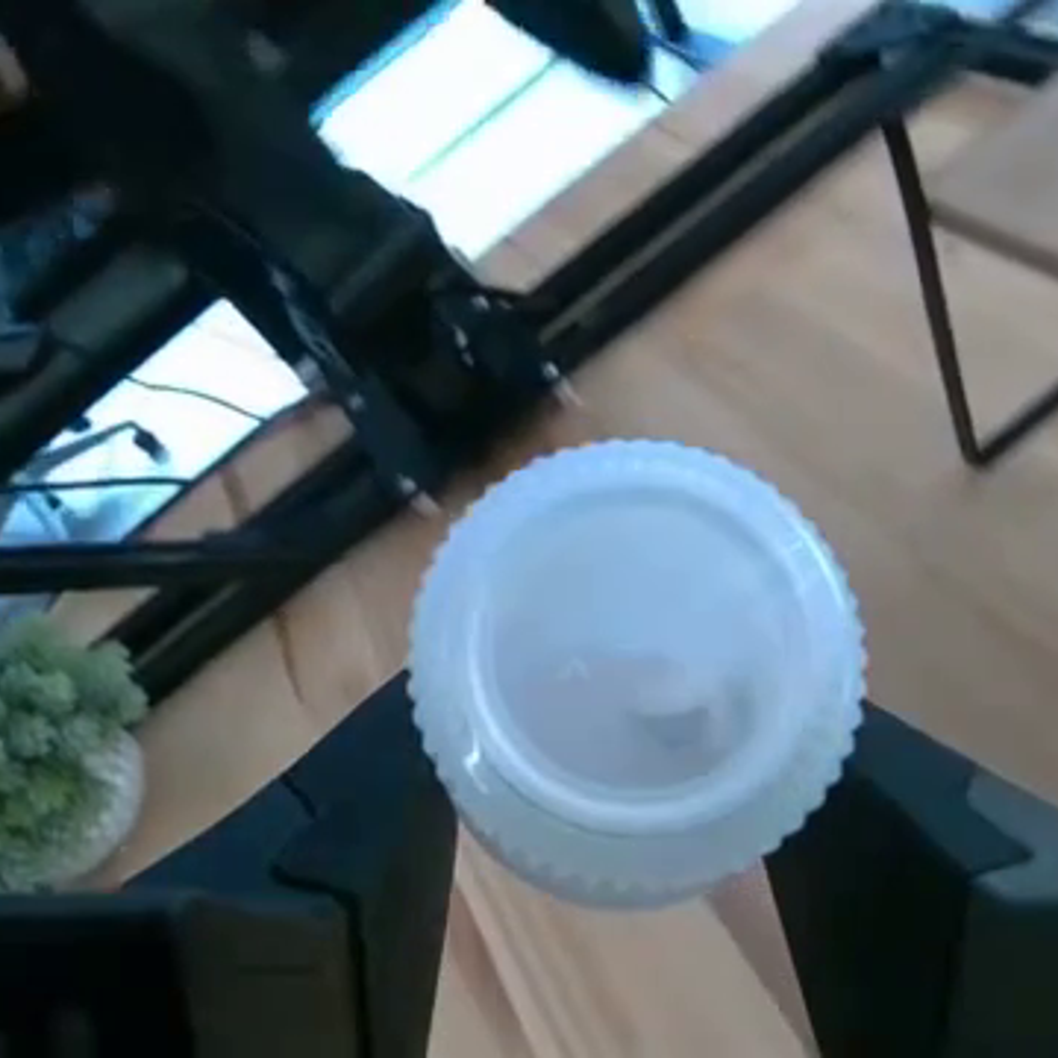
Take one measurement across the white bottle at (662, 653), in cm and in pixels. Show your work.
Real span ≈ 3.5 cm
Edges: (436, 775), (835, 560)
Apparent span = √((835 - 436)² + (775 - 560)²) = 453 px
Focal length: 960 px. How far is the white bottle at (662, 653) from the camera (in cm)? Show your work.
Depth = focal length × real span / apparent span = 960 × 3.5 / 453 = 7.4 cm
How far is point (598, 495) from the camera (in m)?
0.076
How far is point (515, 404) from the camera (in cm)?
57.1
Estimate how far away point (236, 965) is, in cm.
4.0
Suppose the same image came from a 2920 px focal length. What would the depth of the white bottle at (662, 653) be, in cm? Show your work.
Depth = focal length × real span / apparent span = 2920 × 3.5 / 453 = 22.6 cm
